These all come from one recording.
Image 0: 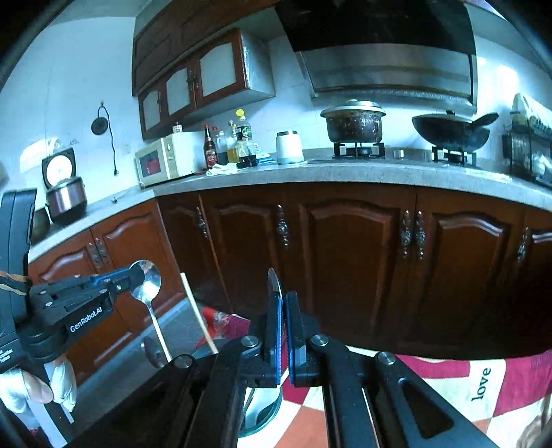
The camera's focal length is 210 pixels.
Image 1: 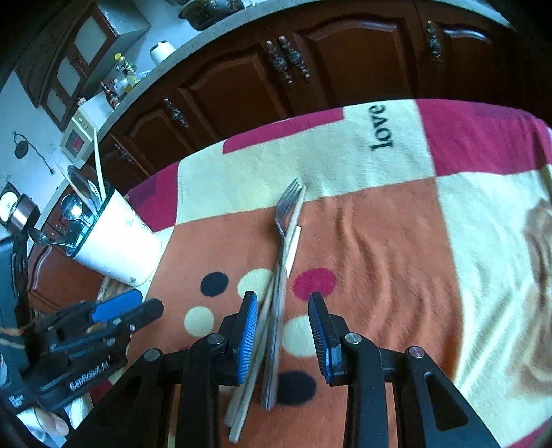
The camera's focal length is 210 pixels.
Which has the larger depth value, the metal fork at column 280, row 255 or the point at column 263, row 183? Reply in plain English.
It's the point at column 263, row 183.

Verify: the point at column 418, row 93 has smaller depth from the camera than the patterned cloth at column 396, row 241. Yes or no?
no

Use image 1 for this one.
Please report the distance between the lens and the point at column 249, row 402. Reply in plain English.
About 5.0 in.

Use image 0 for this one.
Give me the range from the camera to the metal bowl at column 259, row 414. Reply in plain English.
Approximately 7.2 in.

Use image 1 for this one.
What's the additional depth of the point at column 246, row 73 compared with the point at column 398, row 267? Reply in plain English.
by 12.5 in

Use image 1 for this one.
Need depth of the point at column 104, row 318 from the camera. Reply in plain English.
It's about 5.5 in away.

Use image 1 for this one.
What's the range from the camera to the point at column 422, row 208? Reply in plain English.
It's about 6.1 in away.

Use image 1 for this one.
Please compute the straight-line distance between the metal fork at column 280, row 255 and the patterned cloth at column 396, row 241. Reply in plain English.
approx 3.9 in

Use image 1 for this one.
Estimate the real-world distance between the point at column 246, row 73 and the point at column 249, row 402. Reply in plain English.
The distance is about 27.5 in.

